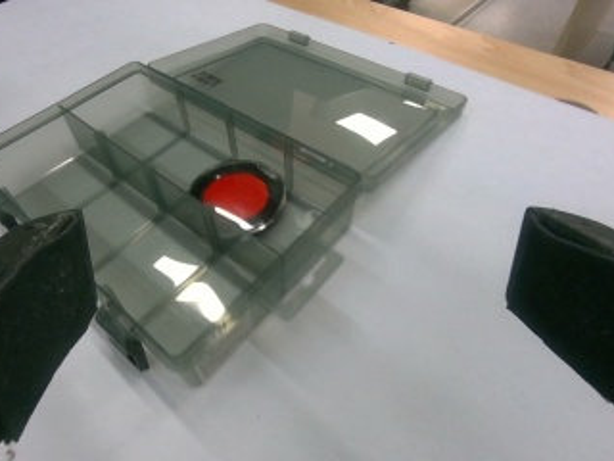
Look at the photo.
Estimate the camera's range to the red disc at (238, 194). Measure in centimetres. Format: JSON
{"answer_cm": 25.5}
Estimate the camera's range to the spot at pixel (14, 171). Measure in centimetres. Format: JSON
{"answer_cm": 25.4}
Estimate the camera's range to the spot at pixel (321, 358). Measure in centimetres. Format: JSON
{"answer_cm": 20.1}
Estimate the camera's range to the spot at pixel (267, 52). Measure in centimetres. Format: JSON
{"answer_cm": 37.1}
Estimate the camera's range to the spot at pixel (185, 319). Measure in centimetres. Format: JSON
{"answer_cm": 20.9}
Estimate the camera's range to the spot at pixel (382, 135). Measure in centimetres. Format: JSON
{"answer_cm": 30.0}
